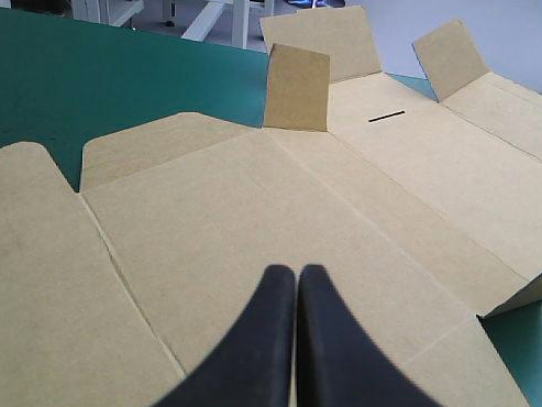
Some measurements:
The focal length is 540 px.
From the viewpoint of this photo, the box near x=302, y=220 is 47.3 centimetres away.
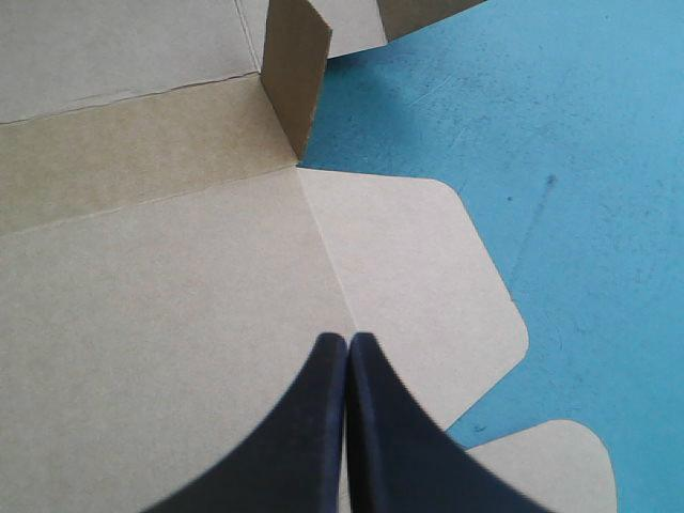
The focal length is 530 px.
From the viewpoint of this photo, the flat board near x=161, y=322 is 28.4 centimetres away.
